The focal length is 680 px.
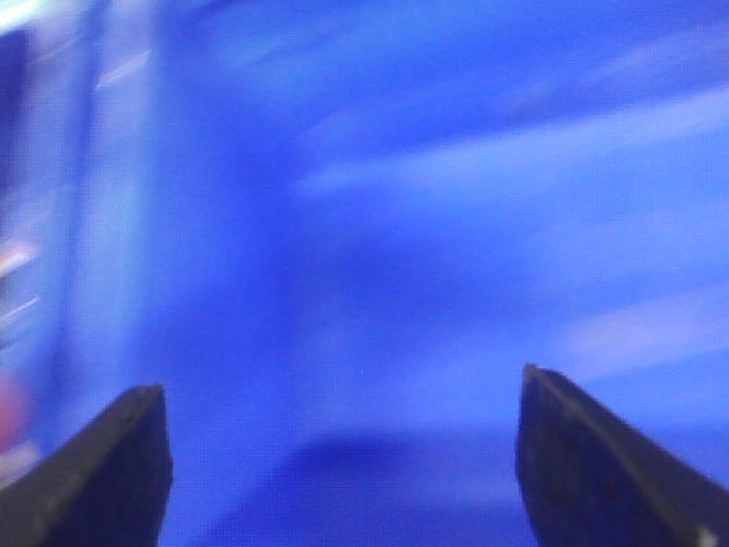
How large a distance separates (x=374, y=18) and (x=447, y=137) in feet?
0.272

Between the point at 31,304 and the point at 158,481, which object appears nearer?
the point at 158,481

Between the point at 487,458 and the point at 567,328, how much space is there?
3.01 inches

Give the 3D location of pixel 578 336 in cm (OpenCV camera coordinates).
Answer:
(10.7, 3.1, 35.1)

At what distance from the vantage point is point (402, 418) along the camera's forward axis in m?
0.373

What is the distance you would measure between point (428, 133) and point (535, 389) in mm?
319

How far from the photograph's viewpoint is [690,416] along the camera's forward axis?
324 mm

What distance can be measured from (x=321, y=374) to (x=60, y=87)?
0.656ft

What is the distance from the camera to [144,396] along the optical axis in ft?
0.347

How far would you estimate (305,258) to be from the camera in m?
0.391

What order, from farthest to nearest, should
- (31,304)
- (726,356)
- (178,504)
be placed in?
(726,356) → (31,304) → (178,504)

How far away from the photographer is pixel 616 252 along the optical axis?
0.346m

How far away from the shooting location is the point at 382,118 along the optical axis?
1.403ft

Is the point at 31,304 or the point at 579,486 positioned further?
the point at 31,304

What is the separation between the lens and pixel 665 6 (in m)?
0.355

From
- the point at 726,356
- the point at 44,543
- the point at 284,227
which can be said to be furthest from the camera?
the point at 284,227

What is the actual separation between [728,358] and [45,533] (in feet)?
1.059

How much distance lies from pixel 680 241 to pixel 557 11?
0.133 metres

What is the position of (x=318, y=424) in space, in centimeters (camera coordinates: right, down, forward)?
(-2.6, 8.3, 38.1)

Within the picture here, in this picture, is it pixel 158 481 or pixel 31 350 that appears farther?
pixel 31 350

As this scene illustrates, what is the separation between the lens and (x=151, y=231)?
282 mm

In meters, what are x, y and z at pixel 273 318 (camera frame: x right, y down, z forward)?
(-0.047, 0.023, 0.353)

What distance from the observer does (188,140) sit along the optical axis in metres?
0.312
